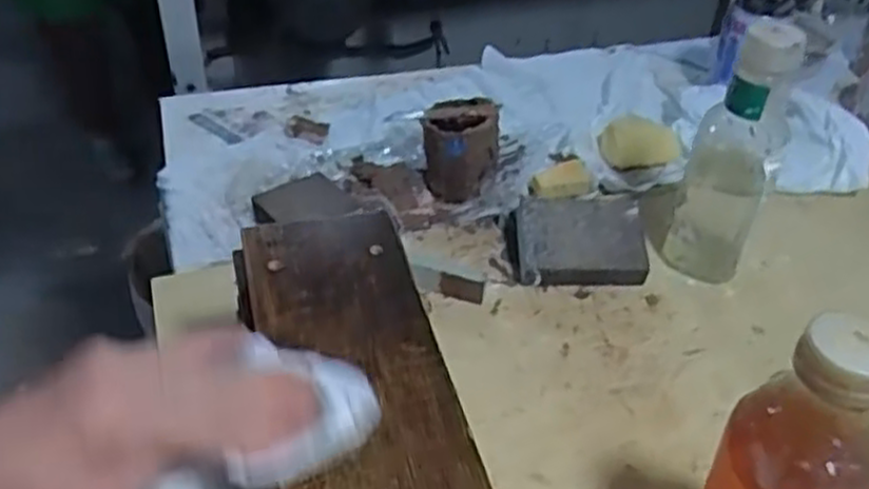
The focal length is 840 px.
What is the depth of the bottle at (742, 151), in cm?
62.0
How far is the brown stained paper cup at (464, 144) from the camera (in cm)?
73.6
